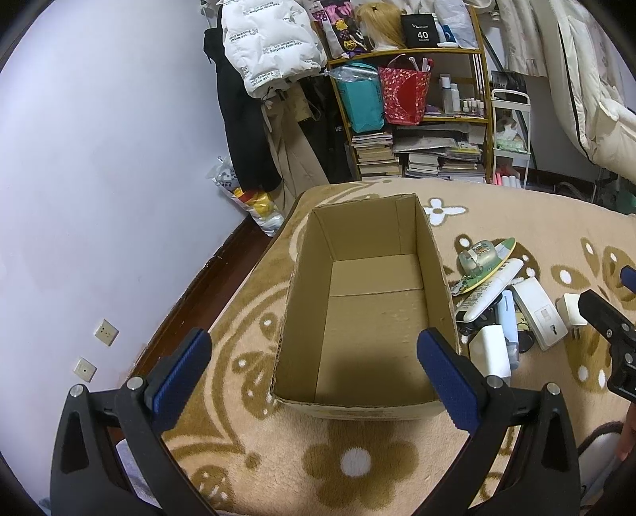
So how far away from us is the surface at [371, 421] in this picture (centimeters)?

21.9

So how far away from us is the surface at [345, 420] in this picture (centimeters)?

22.9

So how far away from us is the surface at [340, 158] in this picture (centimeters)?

116.2

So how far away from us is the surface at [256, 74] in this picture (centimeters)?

61.1

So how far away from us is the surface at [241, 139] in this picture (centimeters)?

93.2

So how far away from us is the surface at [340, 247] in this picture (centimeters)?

37.0

